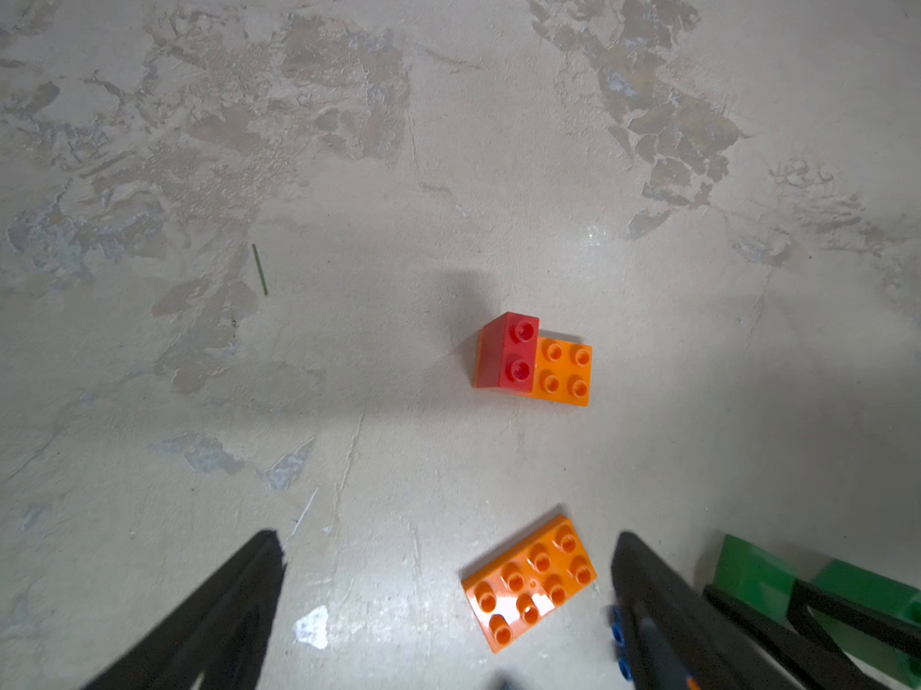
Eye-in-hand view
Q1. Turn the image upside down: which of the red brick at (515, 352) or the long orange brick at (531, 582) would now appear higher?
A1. The long orange brick

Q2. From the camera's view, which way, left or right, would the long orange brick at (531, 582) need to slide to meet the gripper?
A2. Left

